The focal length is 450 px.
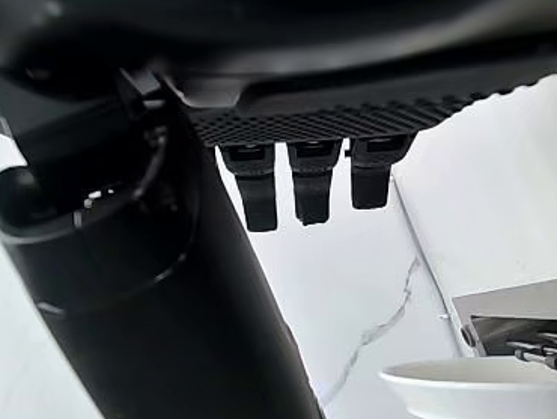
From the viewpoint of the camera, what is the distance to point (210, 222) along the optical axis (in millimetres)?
65

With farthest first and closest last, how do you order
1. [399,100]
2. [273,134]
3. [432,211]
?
[432,211] → [273,134] → [399,100]

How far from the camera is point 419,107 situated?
72mm

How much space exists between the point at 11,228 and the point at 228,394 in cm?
3.9

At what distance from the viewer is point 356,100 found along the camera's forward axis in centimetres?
6.6

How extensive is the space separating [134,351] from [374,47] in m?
0.050

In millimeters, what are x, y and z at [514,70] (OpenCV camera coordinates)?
(29, -17, 61)

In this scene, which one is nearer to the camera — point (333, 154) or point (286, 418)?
point (286, 418)

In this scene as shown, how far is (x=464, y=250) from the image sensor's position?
42.6 centimetres

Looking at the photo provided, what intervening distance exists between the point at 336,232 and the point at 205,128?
0.604 meters

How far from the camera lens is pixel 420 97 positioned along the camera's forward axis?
0.067 metres

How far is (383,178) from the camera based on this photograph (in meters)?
0.160

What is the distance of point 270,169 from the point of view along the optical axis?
0.152 m

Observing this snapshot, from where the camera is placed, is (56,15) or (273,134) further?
(273,134)

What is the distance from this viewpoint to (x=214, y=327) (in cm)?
6.5

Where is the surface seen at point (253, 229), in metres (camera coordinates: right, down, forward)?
(-0.010, 0.008, 0.181)

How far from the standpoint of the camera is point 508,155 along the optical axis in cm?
25.9

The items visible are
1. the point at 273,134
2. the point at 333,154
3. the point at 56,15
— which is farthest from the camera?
the point at 333,154

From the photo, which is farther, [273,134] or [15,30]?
[273,134]

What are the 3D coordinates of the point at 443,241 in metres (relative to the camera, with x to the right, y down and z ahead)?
(0.188, 0.038, 0.532)

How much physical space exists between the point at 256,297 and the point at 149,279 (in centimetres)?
1.8
